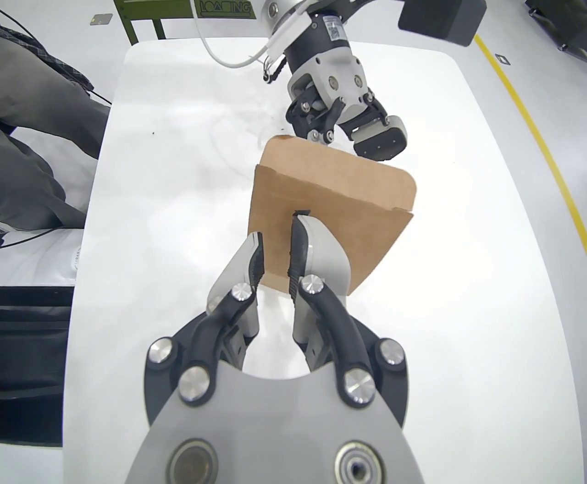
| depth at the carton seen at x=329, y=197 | 11cm |
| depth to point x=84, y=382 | 21cm |
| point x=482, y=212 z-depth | 28cm |
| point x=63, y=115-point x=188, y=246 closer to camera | point x=188, y=246 |
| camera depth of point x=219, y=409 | 6cm |
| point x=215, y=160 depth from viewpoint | 29cm |
